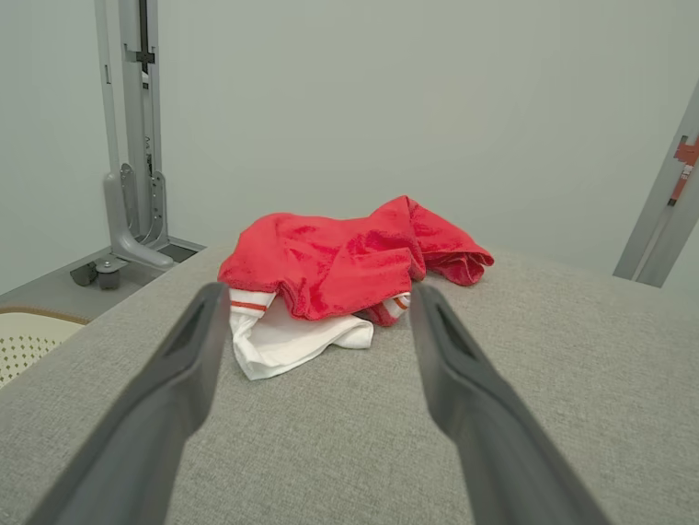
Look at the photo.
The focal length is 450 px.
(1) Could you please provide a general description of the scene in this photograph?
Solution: A crumpled red cloth item lies together with a white item bearing striped trim on a grey, fabric-like surface. Two dark gripper fingers extend into the view from the bottom edge, and part of a pale perforated basket is visible at the left. Plain pale walls or panels and grey metal supports, one with a caster at its base, appear in the background.
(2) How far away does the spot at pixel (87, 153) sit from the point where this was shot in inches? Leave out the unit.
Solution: 33.5
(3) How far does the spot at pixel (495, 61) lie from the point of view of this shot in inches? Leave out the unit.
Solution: 29.7
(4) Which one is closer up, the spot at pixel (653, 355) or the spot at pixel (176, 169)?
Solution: spot at pixel (653, 355)
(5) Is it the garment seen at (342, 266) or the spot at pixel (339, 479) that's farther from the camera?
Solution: garment seen at (342, 266)
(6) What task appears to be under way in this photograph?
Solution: The gripper appears to be positioned to handle the crumpled fabric items on the grey surface.
